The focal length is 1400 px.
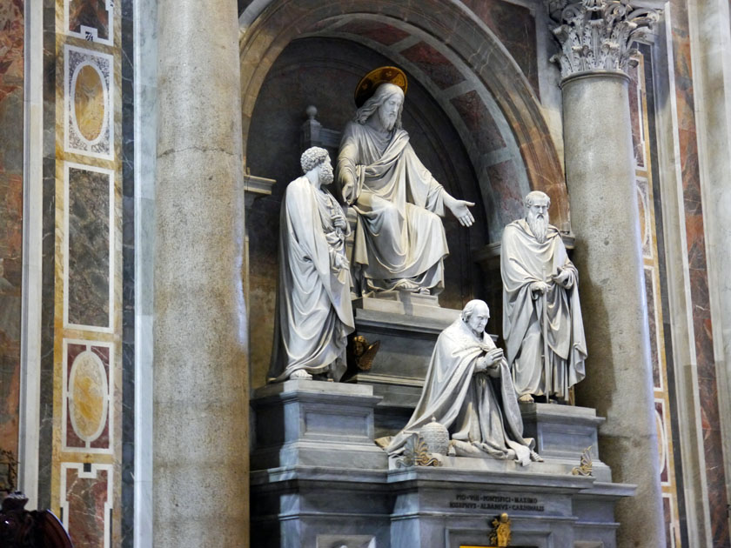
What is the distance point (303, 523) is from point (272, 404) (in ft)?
3.87

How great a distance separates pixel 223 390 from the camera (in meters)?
11.4

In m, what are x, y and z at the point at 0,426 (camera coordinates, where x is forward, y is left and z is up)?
(11.21, 2.93, -1.22)

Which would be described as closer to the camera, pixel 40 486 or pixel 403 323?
pixel 40 486

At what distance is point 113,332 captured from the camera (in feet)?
39.3

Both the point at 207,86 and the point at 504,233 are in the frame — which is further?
the point at 504,233

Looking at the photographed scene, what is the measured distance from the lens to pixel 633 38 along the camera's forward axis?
51.7 feet

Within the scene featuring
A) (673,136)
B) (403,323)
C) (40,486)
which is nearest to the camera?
(40,486)

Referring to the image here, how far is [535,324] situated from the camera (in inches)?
556

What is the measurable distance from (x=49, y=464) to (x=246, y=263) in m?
2.56

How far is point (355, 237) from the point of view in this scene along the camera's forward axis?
13.9m

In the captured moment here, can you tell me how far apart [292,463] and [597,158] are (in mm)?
5424

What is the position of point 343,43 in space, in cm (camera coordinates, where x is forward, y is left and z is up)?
(1528, 24, 252)

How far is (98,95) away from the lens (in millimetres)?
12383

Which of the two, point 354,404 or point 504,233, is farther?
point 504,233

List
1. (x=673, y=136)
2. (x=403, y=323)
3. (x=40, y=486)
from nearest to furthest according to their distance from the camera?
(x=40, y=486) < (x=403, y=323) < (x=673, y=136)

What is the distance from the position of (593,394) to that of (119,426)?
5309 mm

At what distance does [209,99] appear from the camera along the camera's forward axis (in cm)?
1198

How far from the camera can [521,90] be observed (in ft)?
50.8

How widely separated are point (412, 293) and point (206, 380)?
3126mm

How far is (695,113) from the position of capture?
663 inches

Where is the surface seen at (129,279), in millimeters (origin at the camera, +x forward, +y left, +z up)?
(12141, 2051, -49)

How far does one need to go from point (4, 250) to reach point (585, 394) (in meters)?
6.37
